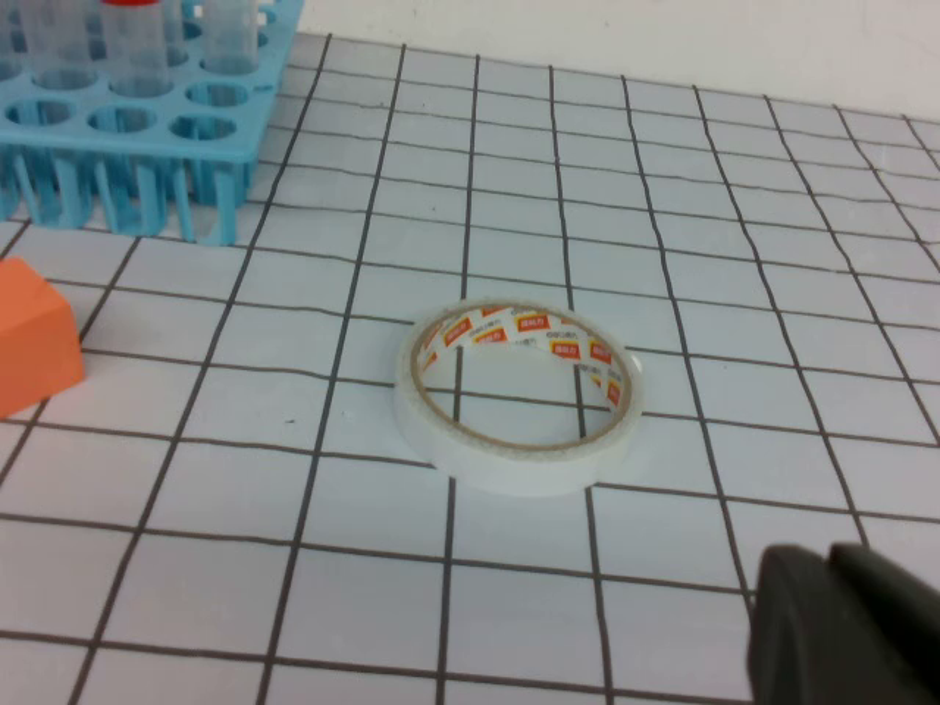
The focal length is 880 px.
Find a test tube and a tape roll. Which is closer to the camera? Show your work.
Test tube: at (221, 37), depth ≈ 40.2 cm
Tape roll: at (481, 461), depth ≈ 30.9 cm
Comparison: 30.9 < 40.2
Closer to the camera: tape roll
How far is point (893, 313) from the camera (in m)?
0.435
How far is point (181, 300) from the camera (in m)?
0.373
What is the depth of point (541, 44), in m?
0.589
